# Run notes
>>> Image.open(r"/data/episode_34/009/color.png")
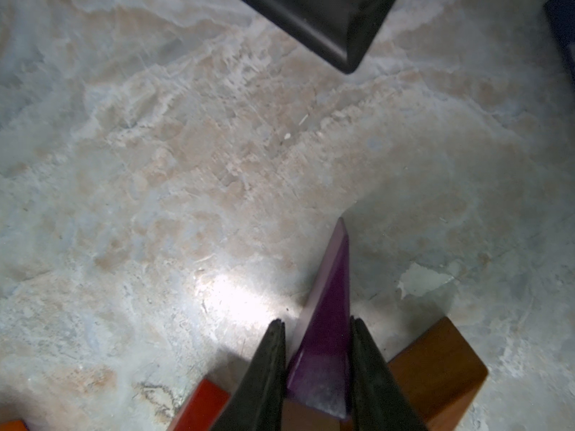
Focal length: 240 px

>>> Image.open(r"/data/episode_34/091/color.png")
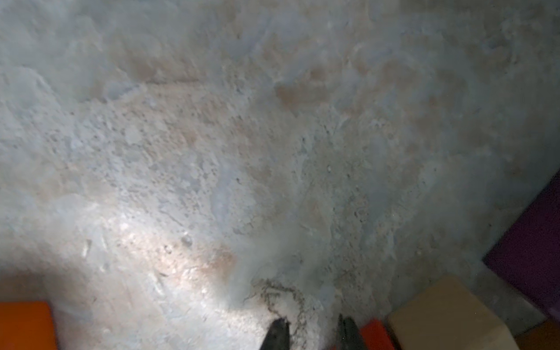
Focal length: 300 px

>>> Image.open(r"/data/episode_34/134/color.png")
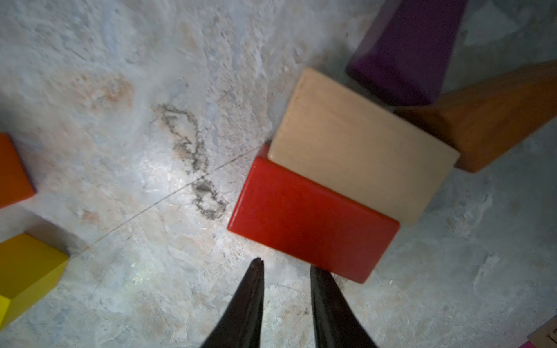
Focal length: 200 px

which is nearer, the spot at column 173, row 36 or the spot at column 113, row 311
The spot at column 173, row 36
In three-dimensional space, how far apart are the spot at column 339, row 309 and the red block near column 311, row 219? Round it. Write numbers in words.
Three centimetres
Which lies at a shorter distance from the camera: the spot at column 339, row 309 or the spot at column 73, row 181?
The spot at column 339, row 309
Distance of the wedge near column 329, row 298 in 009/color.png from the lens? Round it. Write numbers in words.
Eight centimetres
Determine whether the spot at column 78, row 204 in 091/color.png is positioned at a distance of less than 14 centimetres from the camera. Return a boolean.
True
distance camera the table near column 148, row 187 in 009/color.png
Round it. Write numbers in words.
Ten centimetres
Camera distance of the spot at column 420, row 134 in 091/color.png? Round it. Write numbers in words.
Ten centimetres
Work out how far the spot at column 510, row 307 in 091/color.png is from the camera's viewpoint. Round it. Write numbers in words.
Eleven centimetres
